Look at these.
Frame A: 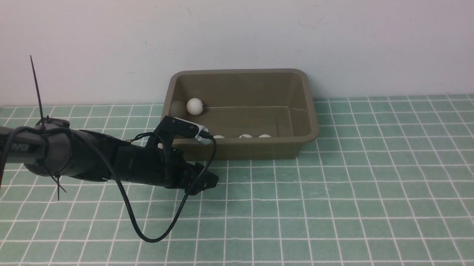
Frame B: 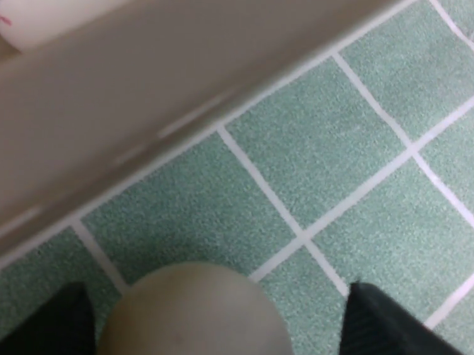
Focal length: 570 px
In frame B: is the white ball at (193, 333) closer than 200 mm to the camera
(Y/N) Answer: Y
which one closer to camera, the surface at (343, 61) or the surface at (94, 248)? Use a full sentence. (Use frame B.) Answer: Depth-wise, of the surface at (343, 61) and the surface at (94, 248), the nearer is the surface at (94, 248).
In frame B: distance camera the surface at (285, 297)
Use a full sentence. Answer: Measured from the camera, the surface at (285, 297) is 145 mm away.
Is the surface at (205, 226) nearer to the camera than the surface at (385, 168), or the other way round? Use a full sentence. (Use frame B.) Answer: The nearer to the camera, of the surface at (385, 168) and the surface at (205, 226), is the surface at (205, 226).
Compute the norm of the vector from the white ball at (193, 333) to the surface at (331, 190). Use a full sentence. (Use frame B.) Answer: The distance separating the white ball at (193, 333) and the surface at (331, 190) is roughly 72 mm.
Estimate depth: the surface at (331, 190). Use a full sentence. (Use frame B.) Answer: The surface at (331, 190) has a depth from the camera of 160 mm.
